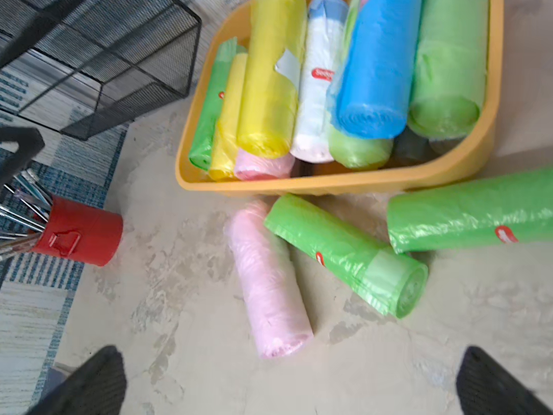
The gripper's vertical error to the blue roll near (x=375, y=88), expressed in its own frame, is 4 centimetres up.
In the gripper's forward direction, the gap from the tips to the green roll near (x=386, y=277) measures 13 centimetres.
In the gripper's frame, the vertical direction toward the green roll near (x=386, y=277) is down.
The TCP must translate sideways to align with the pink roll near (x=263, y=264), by 3 centimetres left.
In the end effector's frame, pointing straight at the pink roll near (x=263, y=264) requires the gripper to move down.
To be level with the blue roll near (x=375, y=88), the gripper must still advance 15 centimetres.
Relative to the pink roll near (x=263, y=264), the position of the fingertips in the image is lower.
